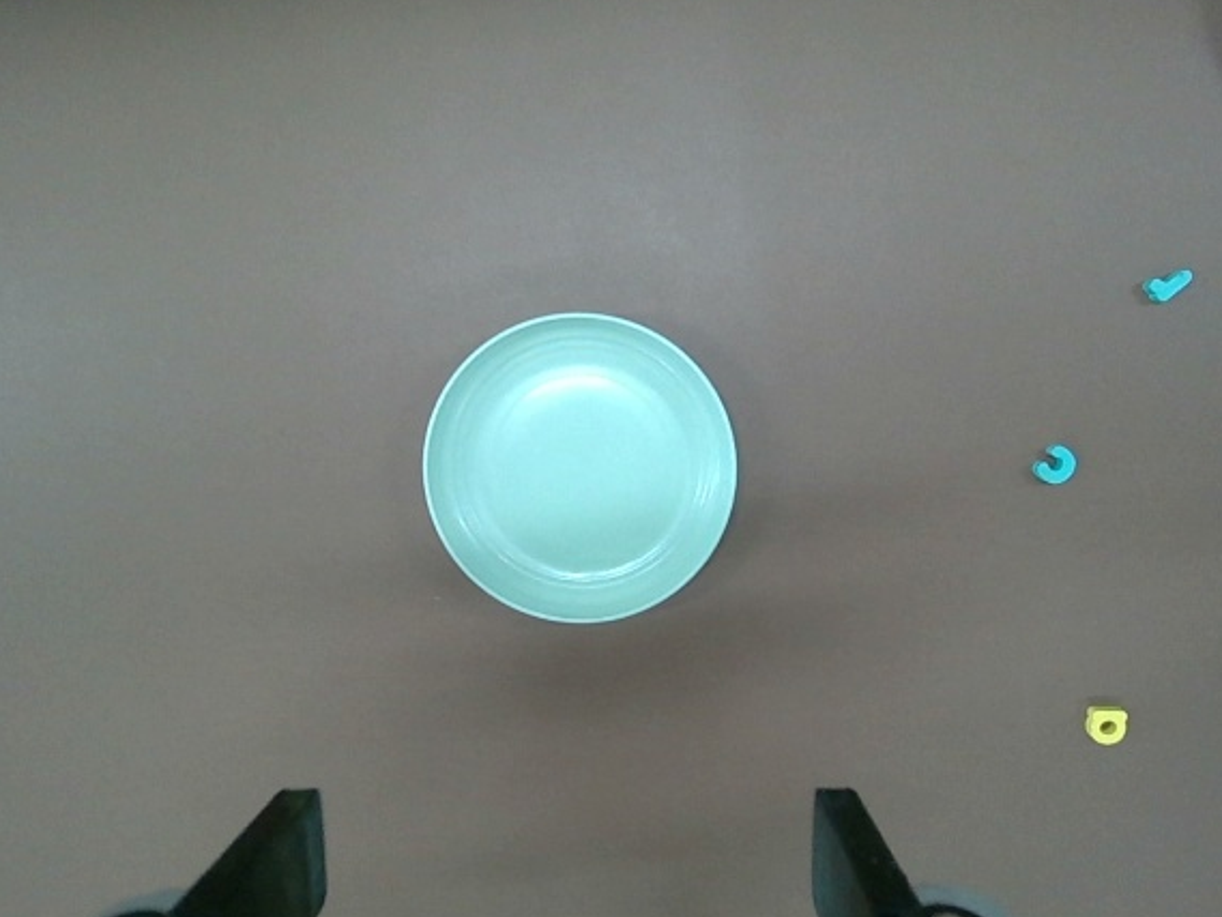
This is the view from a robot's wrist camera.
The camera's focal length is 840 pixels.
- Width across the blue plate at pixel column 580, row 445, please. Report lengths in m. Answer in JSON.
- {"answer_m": 0.197}
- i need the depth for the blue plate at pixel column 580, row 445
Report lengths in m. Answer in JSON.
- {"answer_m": 0.542}
